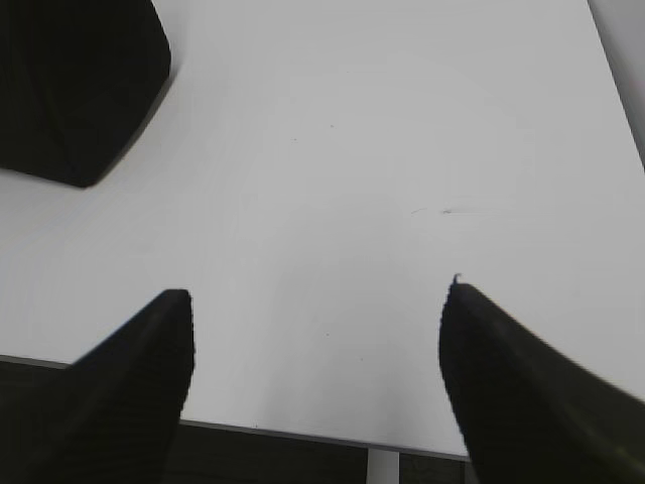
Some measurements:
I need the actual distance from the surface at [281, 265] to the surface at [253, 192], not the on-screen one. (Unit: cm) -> roughly 6.1 cm
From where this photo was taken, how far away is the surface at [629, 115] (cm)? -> roughly 40.1 cm
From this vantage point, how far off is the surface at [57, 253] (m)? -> roughly 0.327 m
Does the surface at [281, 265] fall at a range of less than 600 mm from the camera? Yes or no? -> yes
